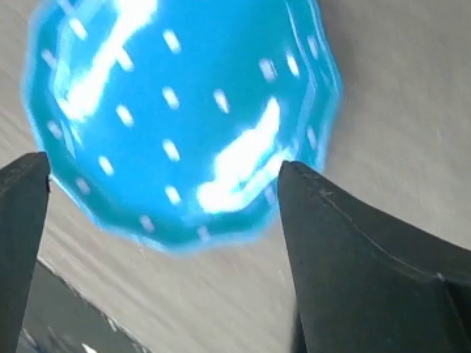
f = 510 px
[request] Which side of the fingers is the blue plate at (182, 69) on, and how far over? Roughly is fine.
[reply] That's 9 millimetres right.
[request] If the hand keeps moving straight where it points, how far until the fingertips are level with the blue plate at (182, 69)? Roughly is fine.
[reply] 140 millimetres.
